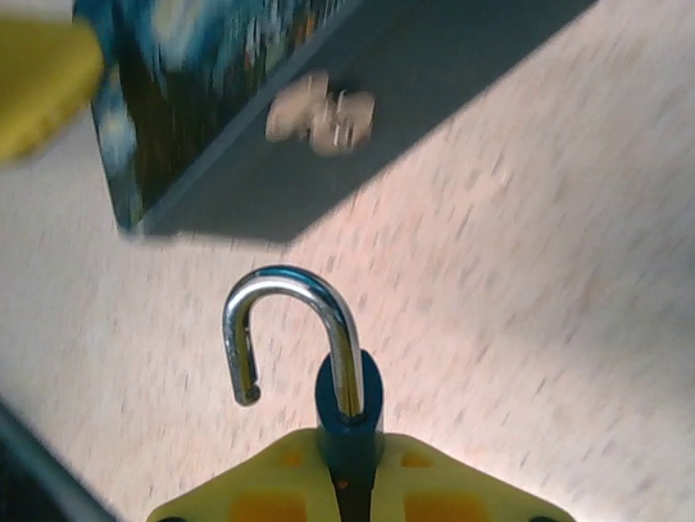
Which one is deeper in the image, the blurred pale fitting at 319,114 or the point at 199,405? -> The point at 199,405.
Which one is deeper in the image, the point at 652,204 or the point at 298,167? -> The point at 298,167.
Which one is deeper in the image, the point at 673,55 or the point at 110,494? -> The point at 110,494.
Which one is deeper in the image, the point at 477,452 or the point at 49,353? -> The point at 49,353.
